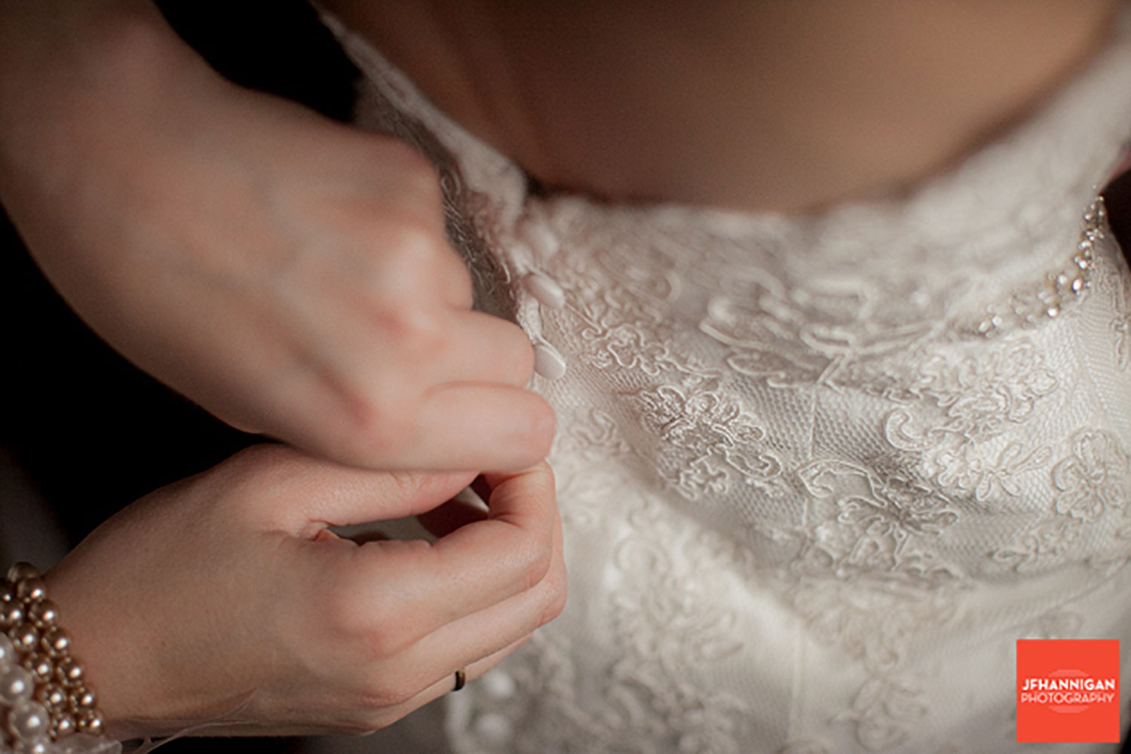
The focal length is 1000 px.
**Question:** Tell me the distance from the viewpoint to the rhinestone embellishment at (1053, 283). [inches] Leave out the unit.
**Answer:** 10

